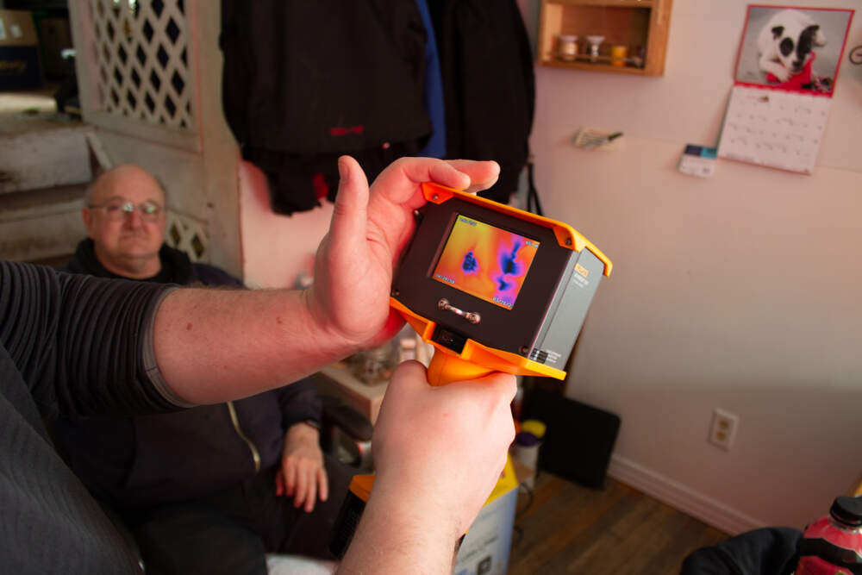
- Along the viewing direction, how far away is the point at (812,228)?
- 1.92 meters.
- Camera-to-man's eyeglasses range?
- 1.76 meters.
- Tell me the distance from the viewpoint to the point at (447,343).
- 1.06 meters.
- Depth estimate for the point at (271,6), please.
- 1.67 meters.
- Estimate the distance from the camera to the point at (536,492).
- 2.30 meters.
